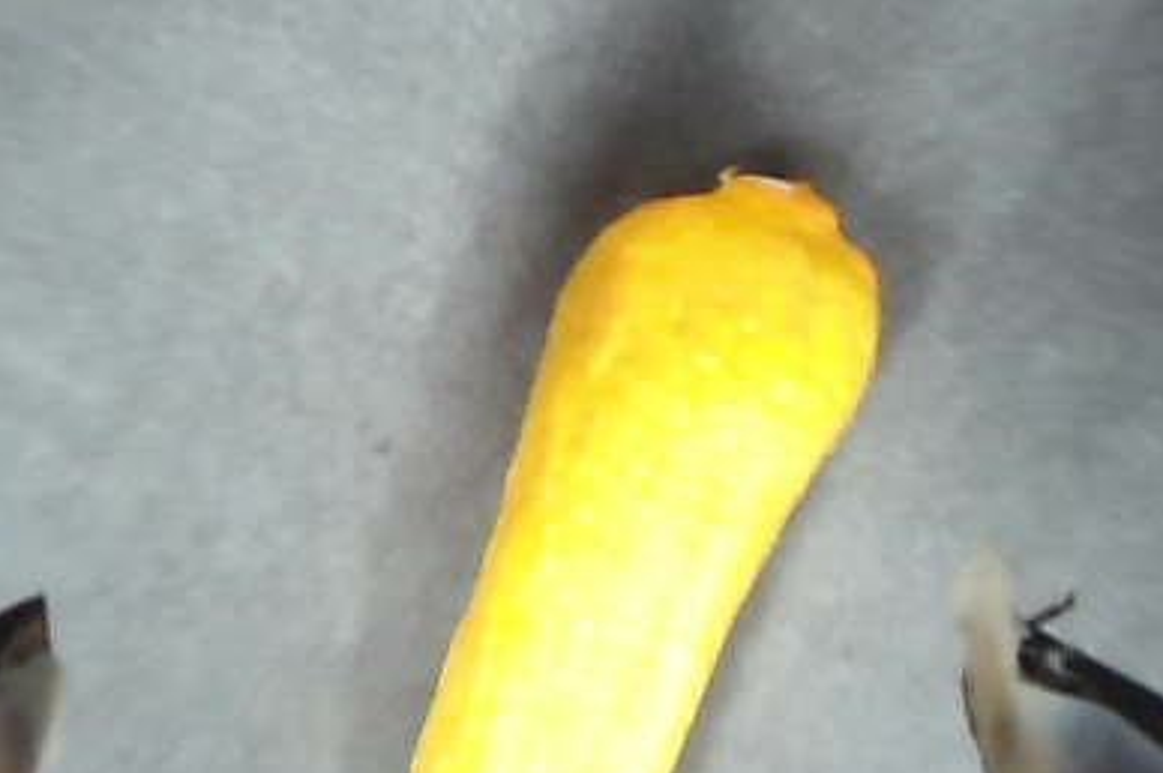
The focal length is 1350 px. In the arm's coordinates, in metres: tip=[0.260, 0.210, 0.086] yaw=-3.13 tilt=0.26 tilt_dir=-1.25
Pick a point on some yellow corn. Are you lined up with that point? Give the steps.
Yellow corn: at (714, 328)
Where the gripper would land: (544, 539)
Gap right in the image ≈ 0.021 m
Gap up in the image ≈ 0.028 m
Image right, in the arm's axes = (cos(yaw), sin(yaw)) = (cos(-3.13), sin(-3.13)) = (-1.000, -0.012)
Image up, in the arm's axes = (-sin(yaw), cos(yaw)) = (0.012, -1.000)
Move = gap right * image right + gap up * image up = 0.021 * (-1.000, -0.012) + 0.028 * (0.012, -1.000) = (-0.021, -0.028) m
Target = tip + move = (0.260, 0.210) + (-0.021, -0.028) = (0.239, 0.182) m
Length of the move = sqrt((-0.021)^2 + (-0.028)^2) = 0.035 m
Lined up (within 0.02 m)? 0.035 >= 0.02, so no
